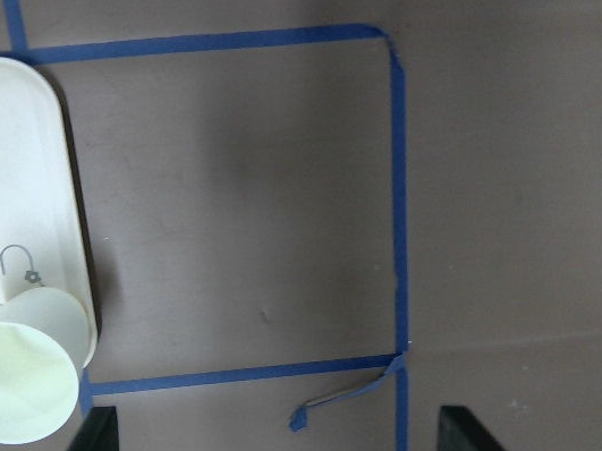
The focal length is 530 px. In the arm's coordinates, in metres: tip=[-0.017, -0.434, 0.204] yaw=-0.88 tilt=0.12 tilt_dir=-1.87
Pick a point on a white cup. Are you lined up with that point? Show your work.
White cup: at (8, 373)
Where the gripper would land: (242, 246)
Gap right in the image: about -0.160 m
Gap up in the image: about -0.076 m
Image right, in the arm's axes = (cos(yaw), sin(yaw)) = (cos(-0.88), sin(-0.88)) = (0.637, -0.771)
Image up, in the arm's axes = (-sin(yaw), cos(yaw)) = (0.771, 0.637)
Move = gap right * image right + gap up * image up = -0.160 * (0.637, -0.771) + (-0.076) * (0.771, 0.637) = (-0.161, 0.075) m
Goal = tip + move = (-0.017, -0.434) + (-0.161, 0.075) = (-0.178, -0.359) m
Distance to move = sqrt((-0.161)^2 + 0.075^2) = 0.178 m
Lined up (within 0.02 m)? 0.178 >= 0.02, so no
